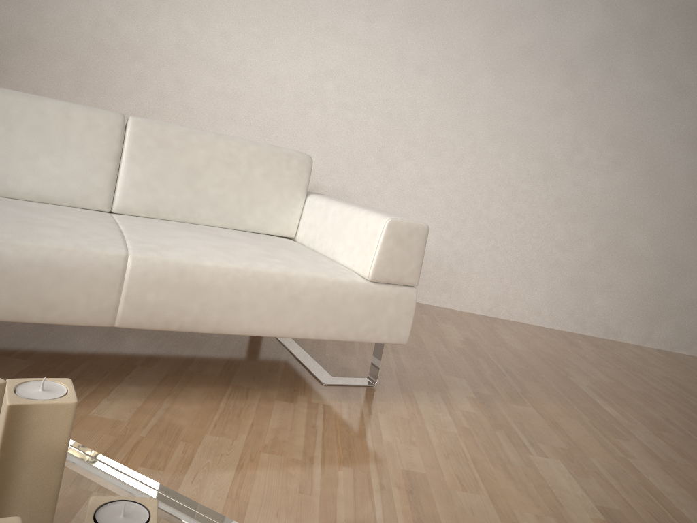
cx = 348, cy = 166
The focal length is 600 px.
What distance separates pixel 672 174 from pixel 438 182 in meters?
1.46

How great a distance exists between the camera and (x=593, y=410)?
87.1 inches

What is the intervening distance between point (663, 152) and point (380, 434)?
9.54ft

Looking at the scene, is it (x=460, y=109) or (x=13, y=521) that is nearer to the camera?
(x=13, y=521)

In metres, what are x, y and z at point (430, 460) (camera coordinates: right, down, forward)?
(0.21, 0.76, 1.54)

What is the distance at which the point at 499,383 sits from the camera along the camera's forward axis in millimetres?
2319

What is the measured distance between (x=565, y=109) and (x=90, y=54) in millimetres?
2925

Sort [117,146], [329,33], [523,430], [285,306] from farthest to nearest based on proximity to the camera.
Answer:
[329,33]
[117,146]
[523,430]
[285,306]

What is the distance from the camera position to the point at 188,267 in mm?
1561

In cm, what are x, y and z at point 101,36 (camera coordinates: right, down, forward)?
(-150, -79, 362)

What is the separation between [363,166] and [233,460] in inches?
95.5

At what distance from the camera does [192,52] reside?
3630mm

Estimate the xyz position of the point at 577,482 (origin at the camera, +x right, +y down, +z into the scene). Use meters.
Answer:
(0.60, 0.84, 1.57)

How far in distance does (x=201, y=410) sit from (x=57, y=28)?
9.43 ft

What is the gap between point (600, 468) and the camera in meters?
1.70

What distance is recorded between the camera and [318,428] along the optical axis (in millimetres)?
1593

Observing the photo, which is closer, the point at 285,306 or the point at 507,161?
the point at 285,306

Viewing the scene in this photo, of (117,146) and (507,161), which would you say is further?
(507,161)

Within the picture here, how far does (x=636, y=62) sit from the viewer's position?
3700mm

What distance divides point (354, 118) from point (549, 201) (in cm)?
130

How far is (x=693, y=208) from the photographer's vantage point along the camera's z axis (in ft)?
12.1

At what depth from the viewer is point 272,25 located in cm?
364

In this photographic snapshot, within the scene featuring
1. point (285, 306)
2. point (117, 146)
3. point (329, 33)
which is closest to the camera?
point (285, 306)
